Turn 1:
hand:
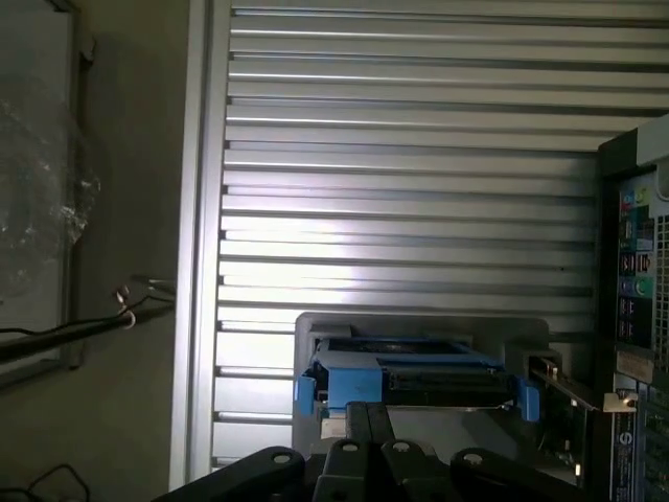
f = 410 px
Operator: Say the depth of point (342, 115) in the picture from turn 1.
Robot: Looks like 14.3 inches.
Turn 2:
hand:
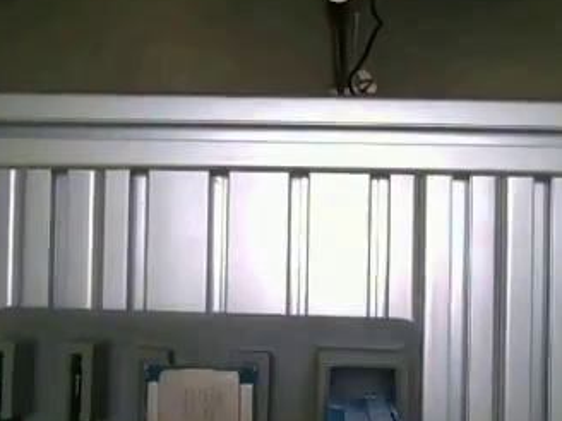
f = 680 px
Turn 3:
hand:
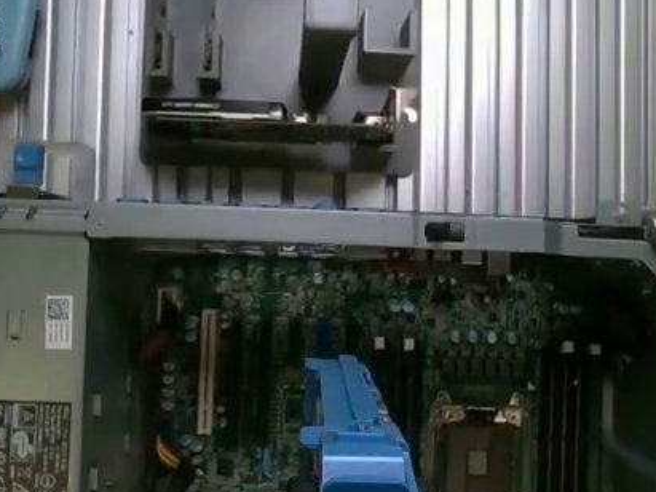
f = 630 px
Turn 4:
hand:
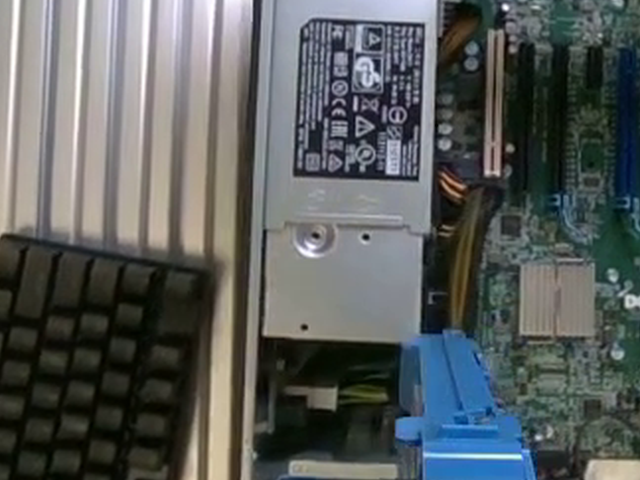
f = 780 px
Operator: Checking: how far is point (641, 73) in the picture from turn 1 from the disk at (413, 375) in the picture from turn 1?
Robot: It comes to 13.9 inches.
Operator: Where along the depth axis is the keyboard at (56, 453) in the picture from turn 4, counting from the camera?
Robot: The keyboard at (56, 453) in the picture from turn 4 sits about 18.0 inches away.
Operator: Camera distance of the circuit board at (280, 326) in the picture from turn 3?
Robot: That's 17.8 inches.
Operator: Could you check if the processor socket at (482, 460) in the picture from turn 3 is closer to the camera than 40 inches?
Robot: Yep
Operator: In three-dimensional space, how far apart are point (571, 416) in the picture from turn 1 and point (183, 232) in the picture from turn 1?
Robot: I get 13.2 inches.
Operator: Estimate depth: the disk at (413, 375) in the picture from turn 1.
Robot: It's about 8.0 inches away.
